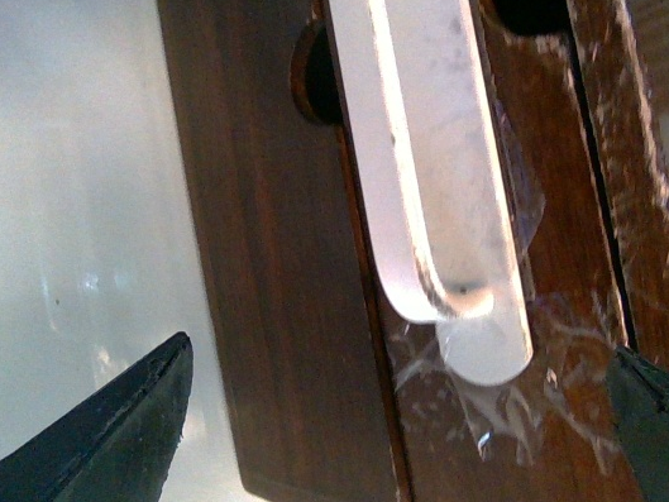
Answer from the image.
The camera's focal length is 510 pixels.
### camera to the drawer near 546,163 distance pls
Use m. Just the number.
0.128

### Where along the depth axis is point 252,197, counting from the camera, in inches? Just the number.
8.7

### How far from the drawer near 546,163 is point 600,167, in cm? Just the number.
1.3

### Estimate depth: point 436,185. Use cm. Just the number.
14.7

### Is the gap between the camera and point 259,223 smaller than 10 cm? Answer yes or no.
No

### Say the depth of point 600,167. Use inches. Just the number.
4.7

